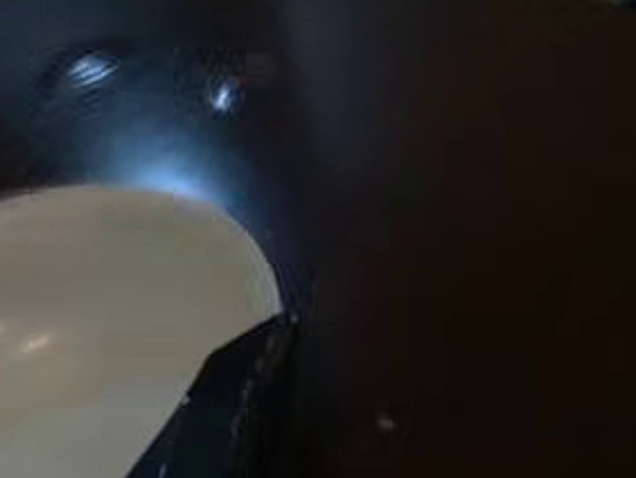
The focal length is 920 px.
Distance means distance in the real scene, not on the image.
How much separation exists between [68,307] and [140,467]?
23.0cm

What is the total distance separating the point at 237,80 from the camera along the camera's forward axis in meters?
0.438

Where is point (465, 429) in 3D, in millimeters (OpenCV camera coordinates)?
(43, 55, 266)

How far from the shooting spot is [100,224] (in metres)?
0.297

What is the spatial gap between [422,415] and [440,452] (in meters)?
0.014

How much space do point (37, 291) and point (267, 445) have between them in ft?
0.754

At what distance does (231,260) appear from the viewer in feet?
0.915

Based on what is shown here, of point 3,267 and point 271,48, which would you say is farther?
point 271,48

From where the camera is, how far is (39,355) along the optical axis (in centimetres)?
30.1

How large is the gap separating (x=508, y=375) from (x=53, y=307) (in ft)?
0.478

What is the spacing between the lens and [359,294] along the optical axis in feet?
1.036

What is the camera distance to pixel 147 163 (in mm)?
402

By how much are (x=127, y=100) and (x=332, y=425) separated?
223 mm

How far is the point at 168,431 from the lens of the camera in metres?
0.085

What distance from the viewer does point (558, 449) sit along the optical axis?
25.5cm

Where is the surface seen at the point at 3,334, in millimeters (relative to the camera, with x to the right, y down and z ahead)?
(-99, 30, 302)

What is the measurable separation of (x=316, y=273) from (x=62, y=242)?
0.086 metres

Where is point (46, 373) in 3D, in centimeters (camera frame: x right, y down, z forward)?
(-8.5, 4.2, 29.9)

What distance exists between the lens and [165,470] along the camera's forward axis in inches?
3.16
